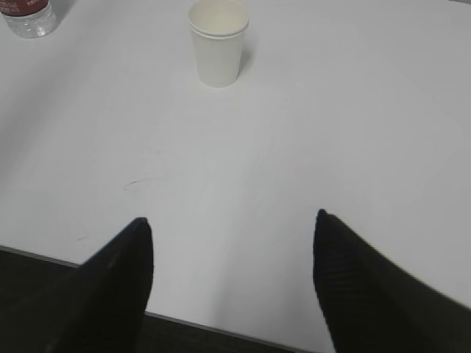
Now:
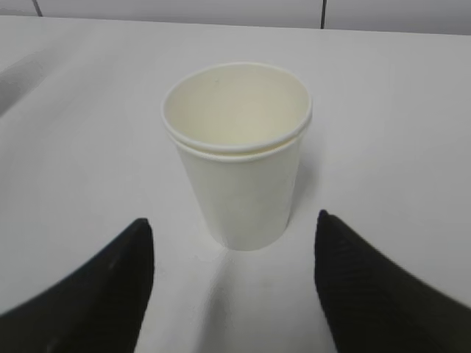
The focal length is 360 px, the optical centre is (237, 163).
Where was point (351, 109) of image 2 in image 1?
[274, 24]
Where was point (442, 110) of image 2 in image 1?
[321, 28]
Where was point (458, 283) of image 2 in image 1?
[303, 101]
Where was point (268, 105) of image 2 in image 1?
[229, 17]
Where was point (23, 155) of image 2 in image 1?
[86, 37]
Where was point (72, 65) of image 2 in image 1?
out of view
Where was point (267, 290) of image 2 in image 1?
[225, 102]
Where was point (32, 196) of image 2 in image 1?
[101, 59]
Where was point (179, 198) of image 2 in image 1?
[181, 64]
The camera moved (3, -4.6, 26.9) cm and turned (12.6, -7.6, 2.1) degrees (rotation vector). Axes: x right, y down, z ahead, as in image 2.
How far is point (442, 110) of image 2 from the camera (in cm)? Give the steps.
Match in image 1: (321, 28)
Lens distortion: small
Without the rotation = (321, 28) rotated by (-12.6, 7.6, -2.1) degrees = (363, 106)
Shift in x = 363 - 442 = -79 px
Pixels from centre = 363 - 237 = 126 px
Depth = (focal length · move right - pixels from centre · move ahead) / shift = (360 · 3 - 126 · 26.9) / (-79) = (1080 - 3389.4) / (-79) = -2309.4 / (-79) = 29.2 cm
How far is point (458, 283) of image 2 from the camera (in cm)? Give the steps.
Match in image 1: (303, 101)
Lens distortion: small
Without the rotation = (303, 101) rotated by (-12.6, 7.6, -2.1) degrees = (352, 177)
Shift in x = 352 - 458 = -106 px
Pixels from centre = 352 - 237 = 115 px
Depth = (focal length · move right - pixels from centre · move ahead) / shift = (360 · 3 - 115 · 26.9) / (-106) = (1080 - 3093.5) / (-106) = -2013.5 / (-106) = 19.0 cm
